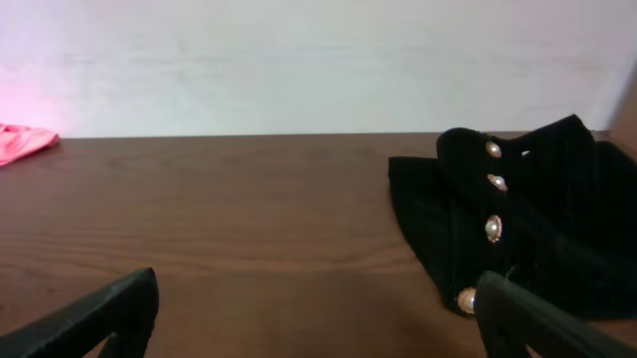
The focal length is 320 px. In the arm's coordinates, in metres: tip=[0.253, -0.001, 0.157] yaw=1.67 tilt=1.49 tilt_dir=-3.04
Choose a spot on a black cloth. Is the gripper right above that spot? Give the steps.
Black cloth: at (562, 252)
Going straight down, the gripper lands: below the image
Offset right in the image ≈ 0.196 m
Offset up in the image ≈ 0.134 m
Image right, in the arm's axes = (cos(yaw), sin(yaw)) = (cos(1.67), sin(1.67)) = (-0.099, 0.995)
Image up, in the arm's axes = (-sin(yaw), cos(yaw)) = (-0.995, -0.099)
Move = offset right × image right + offset up × image up = 0.196 × (-0.099, 0.995) + 0.134 × (-0.995, -0.099) = (-0.153, 0.182) m
Goal = tip + move = (0.253, -0.001) + (-0.153, 0.182) = (0.100, 0.181) m
Distance to move = √((-0.153)² + 0.182²) = 0.238 m
Lined up (within 0.02 m)? 0.238 ≥ 0.02, so no
